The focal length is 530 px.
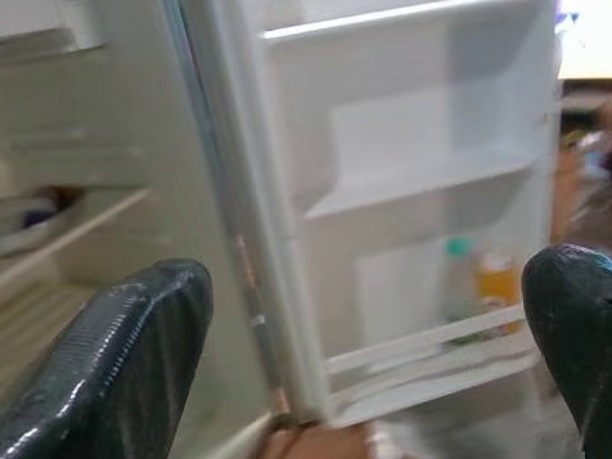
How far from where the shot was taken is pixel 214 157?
0.64 m

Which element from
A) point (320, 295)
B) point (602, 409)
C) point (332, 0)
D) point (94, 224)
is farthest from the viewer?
point (320, 295)

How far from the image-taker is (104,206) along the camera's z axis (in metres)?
0.62

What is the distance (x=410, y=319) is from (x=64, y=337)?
75.0cm

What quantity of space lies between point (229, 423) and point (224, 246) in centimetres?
30.4

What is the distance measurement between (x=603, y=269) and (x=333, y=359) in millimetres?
637

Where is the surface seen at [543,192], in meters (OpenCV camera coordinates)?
(0.298, -0.047, 0.637)

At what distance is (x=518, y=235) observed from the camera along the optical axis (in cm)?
70.5

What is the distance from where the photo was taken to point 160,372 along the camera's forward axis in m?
0.08

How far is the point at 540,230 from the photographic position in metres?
0.67

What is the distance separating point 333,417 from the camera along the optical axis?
0.73 meters

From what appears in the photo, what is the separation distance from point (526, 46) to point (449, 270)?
308 mm

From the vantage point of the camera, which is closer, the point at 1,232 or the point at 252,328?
the point at 1,232

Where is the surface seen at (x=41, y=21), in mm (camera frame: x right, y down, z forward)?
(-258, -204, 536)

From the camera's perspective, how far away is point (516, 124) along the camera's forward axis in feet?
2.12

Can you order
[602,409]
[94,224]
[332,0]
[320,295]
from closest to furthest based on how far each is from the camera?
[602,409] → [332,0] → [94,224] → [320,295]

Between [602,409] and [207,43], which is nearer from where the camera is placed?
[602,409]

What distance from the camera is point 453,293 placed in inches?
29.55

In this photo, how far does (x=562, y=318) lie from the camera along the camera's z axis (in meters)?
0.08

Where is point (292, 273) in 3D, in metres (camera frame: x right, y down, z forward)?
(-0.016, 0.053, 0.632)

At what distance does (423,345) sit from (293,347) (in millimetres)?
185

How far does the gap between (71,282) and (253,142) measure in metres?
0.42

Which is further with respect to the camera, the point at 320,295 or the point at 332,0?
the point at 320,295
